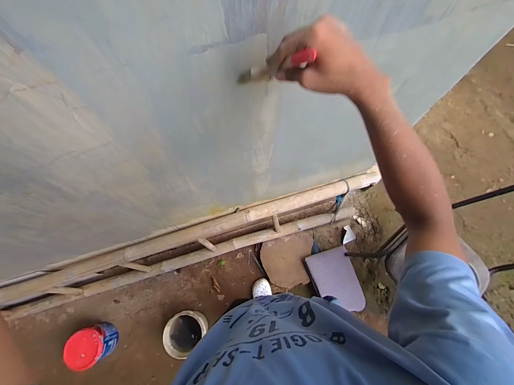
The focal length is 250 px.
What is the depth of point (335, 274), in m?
1.48
